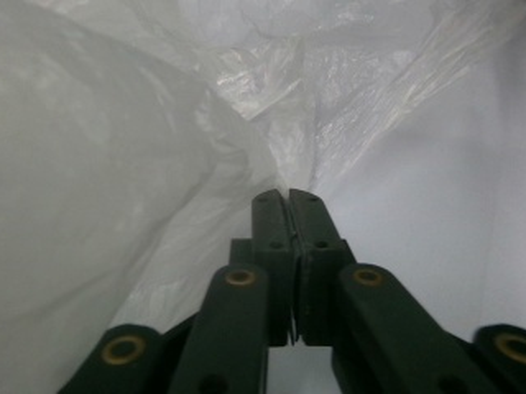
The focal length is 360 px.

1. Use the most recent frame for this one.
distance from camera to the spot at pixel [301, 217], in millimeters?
90 millimetres.
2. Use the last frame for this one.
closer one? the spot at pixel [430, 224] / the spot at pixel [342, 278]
The spot at pixel [342, 278].
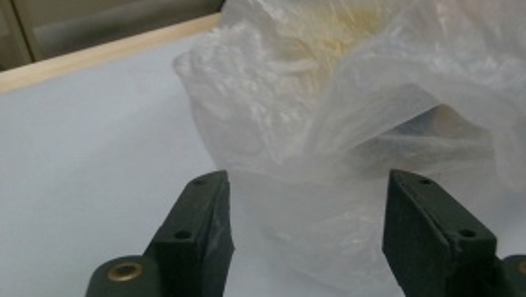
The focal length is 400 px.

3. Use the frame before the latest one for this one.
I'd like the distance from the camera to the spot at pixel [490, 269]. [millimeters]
112 millimetres.
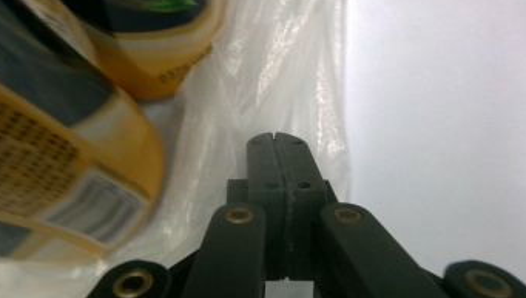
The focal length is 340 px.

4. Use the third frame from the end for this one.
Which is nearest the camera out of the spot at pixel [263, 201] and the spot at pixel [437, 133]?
The spot at pixel [263, 201].
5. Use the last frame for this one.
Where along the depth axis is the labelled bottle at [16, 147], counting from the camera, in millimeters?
60 millimetres.
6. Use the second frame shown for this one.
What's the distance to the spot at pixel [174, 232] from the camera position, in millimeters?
76 millimetres.
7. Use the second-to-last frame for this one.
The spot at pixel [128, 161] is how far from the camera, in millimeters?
284 millimetres.
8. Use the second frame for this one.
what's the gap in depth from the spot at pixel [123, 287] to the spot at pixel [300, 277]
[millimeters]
157 millimetres.
